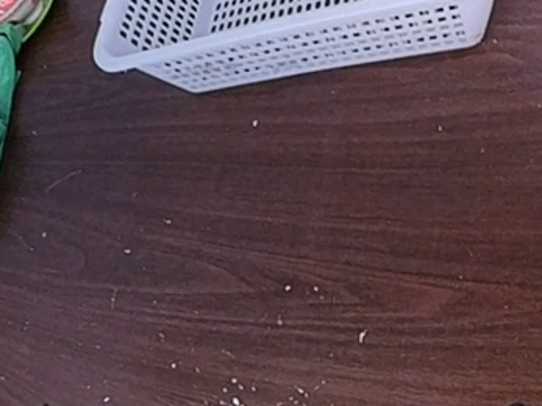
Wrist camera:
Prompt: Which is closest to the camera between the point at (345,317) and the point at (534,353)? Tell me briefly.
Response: The point at (534,353) is the nearer one.

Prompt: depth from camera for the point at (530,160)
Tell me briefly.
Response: It's about 33.9 cm away.

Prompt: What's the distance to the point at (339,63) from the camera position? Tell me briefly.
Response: It's 42.1 cm away.

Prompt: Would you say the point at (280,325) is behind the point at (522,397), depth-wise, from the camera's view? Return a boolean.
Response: True

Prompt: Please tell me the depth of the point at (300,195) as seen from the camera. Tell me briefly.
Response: Roughly 40.7 cm from the viewpoint.

